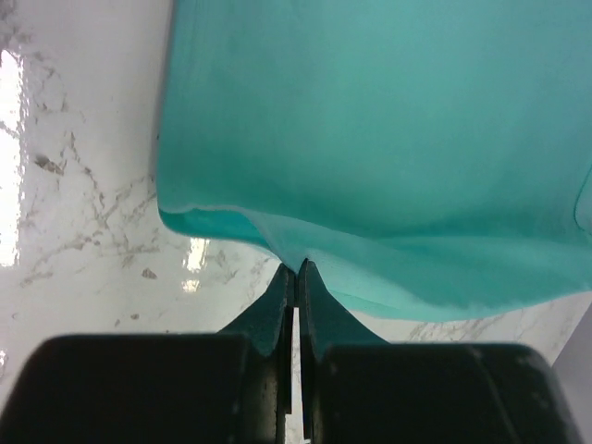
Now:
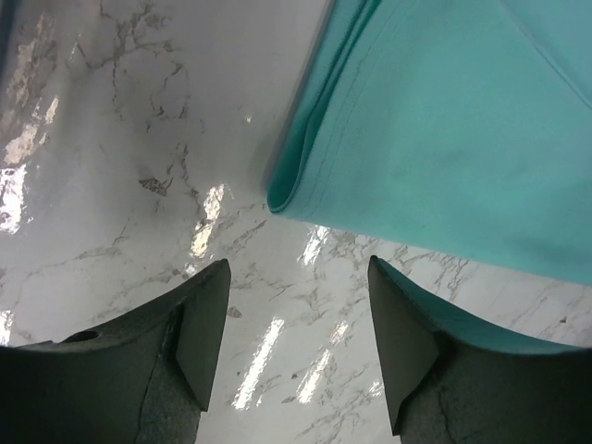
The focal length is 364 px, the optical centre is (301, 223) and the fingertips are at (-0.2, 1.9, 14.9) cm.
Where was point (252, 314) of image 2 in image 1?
[166, 275]
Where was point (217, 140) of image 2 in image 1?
[98, 127]
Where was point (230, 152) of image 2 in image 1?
[112, 136]
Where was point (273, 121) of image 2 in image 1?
[143, 109]
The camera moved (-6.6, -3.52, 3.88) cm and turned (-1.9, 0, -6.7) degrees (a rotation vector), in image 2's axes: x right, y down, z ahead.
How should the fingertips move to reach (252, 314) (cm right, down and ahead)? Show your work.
Same point in image 1: (166, 275)
Lens distortion: small
Without the rotation = (166, 275) rotated by (1.9, 0, 6.7) degrees = (162, 247)
Parallax in x = 162 - 252 = -90 px
Pixels from centre = 162 - 301 = -139 px
Depth = (focal length × move right - pixels from centre × move ahead) / parallax = (364 × (-6.6) - (-139) × 3.88) / (-90) = (-2402.4 - (-539.32)) / (-90) = -1863.08 / (-90) = 20.7 cm
Right of the camera = (x - centre x) × depth / focal length = (252 - 301) × 20.7 / 364 = -2.8 cm
Down from the camera = (y - centre y) × depth / focal length = (314 - 223) × 20.7 / 364 = 5.2 cm
Offset = (right, down, depth) - fingertips = (-2.8, 5.2, 20.7) - (-0.2, 1.9, 14.9) = (-2.6, 3.3, 5.8) cm
Between the fingers? no
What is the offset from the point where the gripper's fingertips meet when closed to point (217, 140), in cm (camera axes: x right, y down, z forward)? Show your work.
Same point in image 1: (98, 127)
Lens distortion: small
Without the rotation = (98, 127) rotated by (1.9, 0, 6.7) degrees = (109, 91)
Parallax in x = 109 - 217 = -108 px
Pixels from centre = 109 - 301 = -192 px
Depth = (focal length × move right - pixels from centre × move ahead) / parallax = (364 × (-6.6) - (-192) × 3.88) / (-108) = (-2402.4 - (-744.96)) / (-108) = -1657.44 / (-108) = 15.3 cm
Right of the camera = (x - centre x) × depth / focal length = (217 - 301) × 15.3 / 364 = -3.5 cm
Down from the camera = (y - centre y) × depth / focal length = (140 - 223) × 15.3 / 364 = -3.5 cm
Offset = (right, down, depth) - fingertips = (-3.5, -3.5, 15.3) - (-0.2, 1.9, 14.9) = (-3.3, -5.4, 0.4) cm
Between the fingers? no
